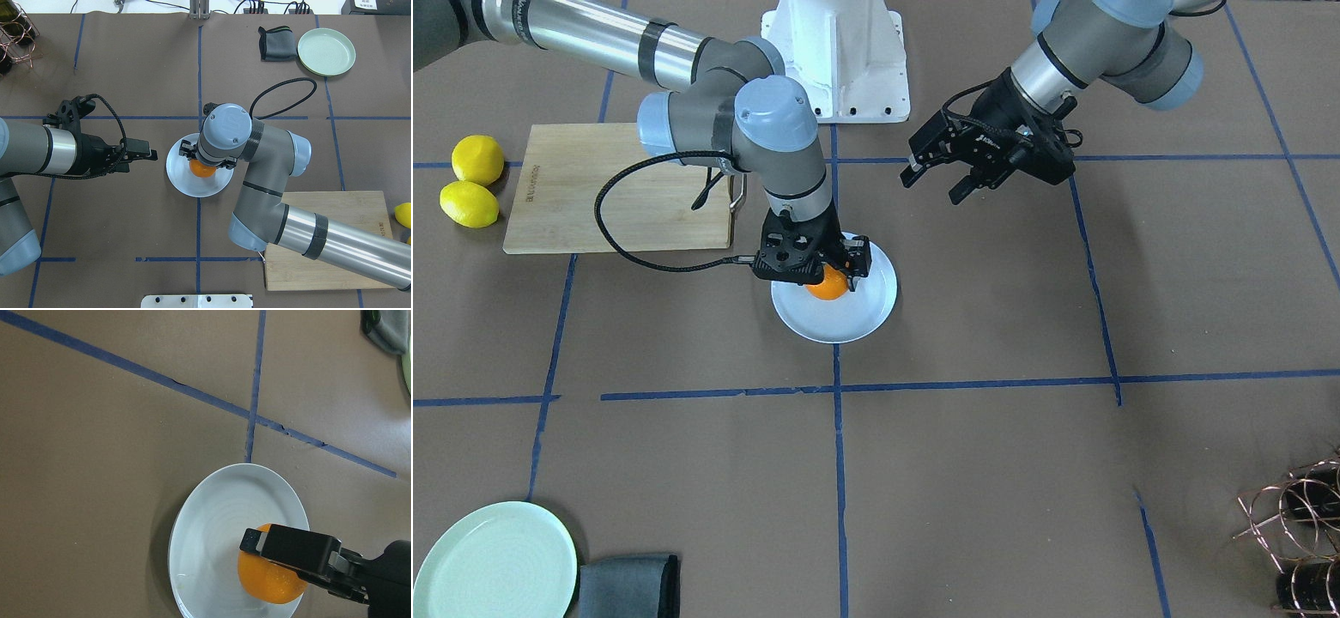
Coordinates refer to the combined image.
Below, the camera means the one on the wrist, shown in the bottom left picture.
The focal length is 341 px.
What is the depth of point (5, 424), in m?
0.249
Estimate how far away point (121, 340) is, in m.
0.306
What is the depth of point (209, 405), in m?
0.359
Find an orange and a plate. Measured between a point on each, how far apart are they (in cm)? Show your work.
Orange: pixel (272, 587), depth ≈ 29.9 cm
Plate: pixel (209, 545), depth ≈ 34.5 cm
Gap in the image plane ≈ 6.5 cm
Depth gap = 34.5 - 29.9 = 4.6 cm
Distance = sqrt(gap in the image plane^2 + depth gap^2) = sqrt(6.5^2 + 4.6^2) = 8.0 cm
